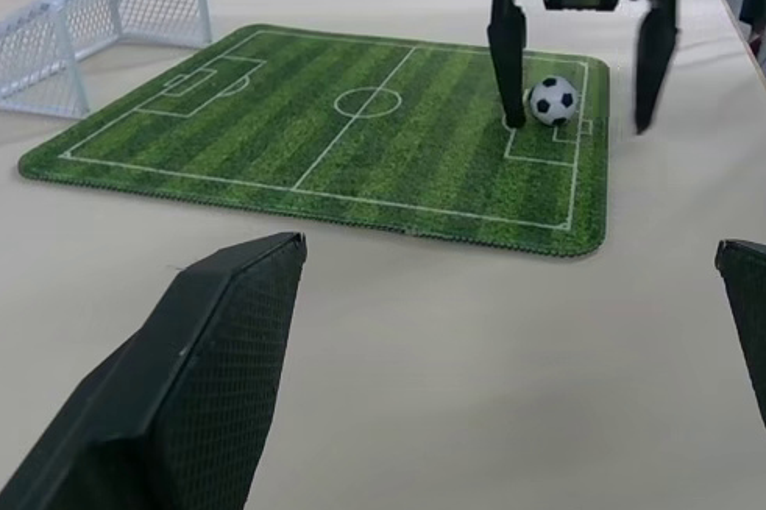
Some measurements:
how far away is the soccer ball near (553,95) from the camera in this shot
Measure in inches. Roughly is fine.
11in

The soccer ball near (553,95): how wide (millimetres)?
23mm

